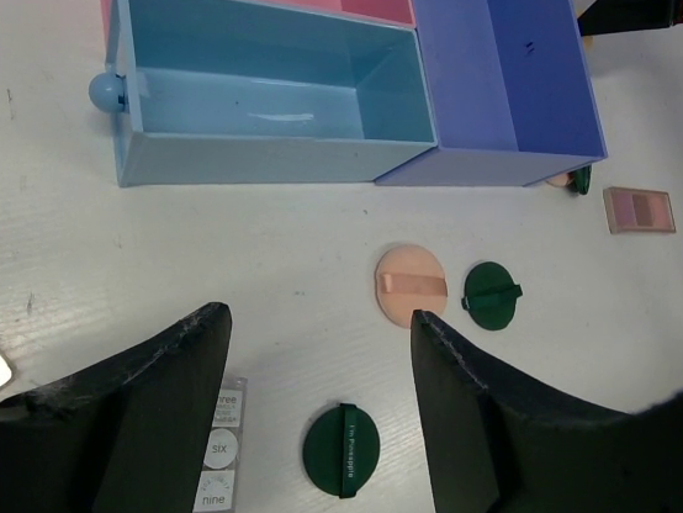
> How much farther than the spot at (96, 493) is the spot at (351, 398) from the camera? (in cm) Just the number.
23.7
> The spot at (196, 184) vs the spot at (530, 149): is the first one nearer the camera?
Yes
> quick check: the spot at (149, 115) or the spot at (640, 110) closer to cam?
spot at (149, 115)
> What depth does the camera see the spot at (482, 339) at? (in cm) Just the number.
37.0
